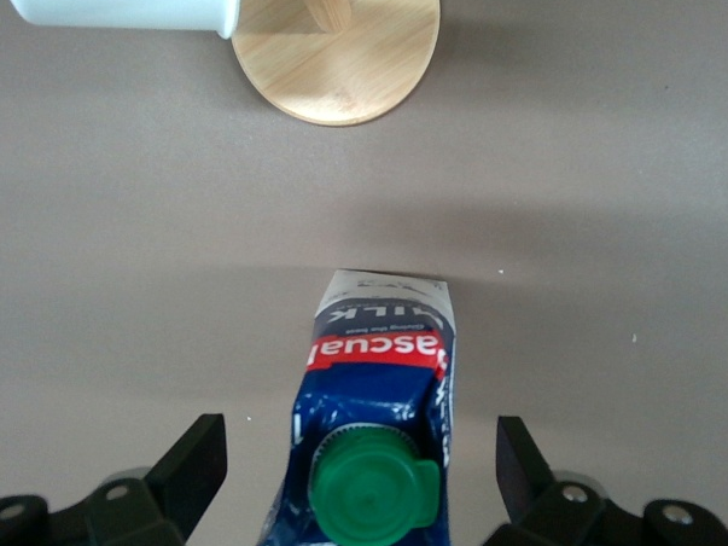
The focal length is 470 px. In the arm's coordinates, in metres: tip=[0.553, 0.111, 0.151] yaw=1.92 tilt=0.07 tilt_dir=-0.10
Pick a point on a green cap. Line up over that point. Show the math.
Green cap: pixel (368, 495)
Spot straight below the gripper: (360, 444)
Gap right in the image ≈ 0.006 m
Gap up in the image ≈ 0.008 m (as if seen from straight overhead; perspective puts the point's pixel below the landing spot)
Image right, in the arm's axes = (cos(yaw), sin(yaw)) = (cos(1.92), sin(1.92)) = (-0.342, 0.940)
Image up, in the arm's axes = (-sin(yaw), cos(yaw)) = (-0.940, -0.342)
Move = gap right × image right + gap up × image up = 0.006 × (-0.342, 0.940) + 0.008 × (-0.940, -0.342) = (-0.010, 0.003) m
New position = tip + move = (0.553, 0.111) + (-0.010, 0.003) = (0.543, 0.114) m
Length of the move = √((-0.010)² + 0.003²) = 0.010 m
Lined up to begin with (within 0.02 m)? 0.010 < 0.02, so yes
